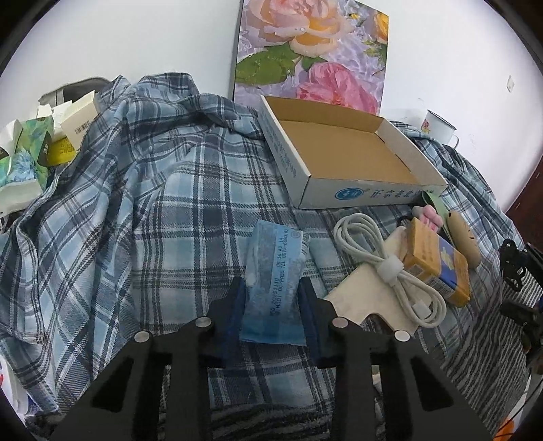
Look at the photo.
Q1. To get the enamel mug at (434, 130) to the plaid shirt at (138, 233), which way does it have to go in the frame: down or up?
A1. Down.

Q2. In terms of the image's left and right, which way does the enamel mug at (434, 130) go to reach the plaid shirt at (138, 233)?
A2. Left.

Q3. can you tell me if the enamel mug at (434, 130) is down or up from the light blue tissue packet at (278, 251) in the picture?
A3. Up.

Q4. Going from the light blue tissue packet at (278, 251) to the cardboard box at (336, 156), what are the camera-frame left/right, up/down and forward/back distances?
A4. Right: 3.2 inches, then up: 4.2 inches, then forward: 5.2 inches.

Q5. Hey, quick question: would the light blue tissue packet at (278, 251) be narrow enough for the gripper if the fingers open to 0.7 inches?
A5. No.

